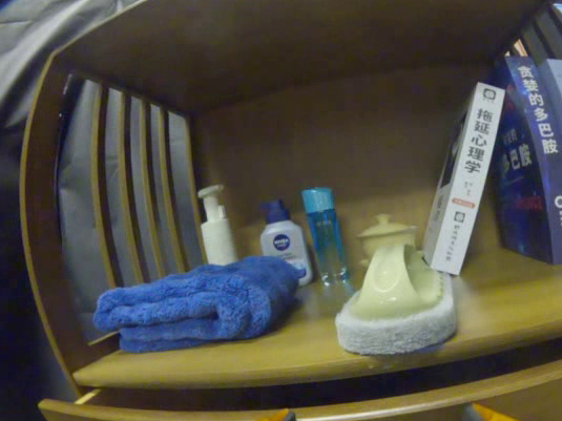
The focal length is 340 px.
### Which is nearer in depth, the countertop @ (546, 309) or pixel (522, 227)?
the countertop @ (546, 309)

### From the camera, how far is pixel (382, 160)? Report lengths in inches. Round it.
21 in

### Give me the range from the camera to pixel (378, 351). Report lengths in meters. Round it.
0.17 m

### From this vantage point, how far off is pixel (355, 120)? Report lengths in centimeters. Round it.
54 cm

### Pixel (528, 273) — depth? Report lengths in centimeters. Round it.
25 cm

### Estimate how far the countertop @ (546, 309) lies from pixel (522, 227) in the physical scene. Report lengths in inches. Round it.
8 in

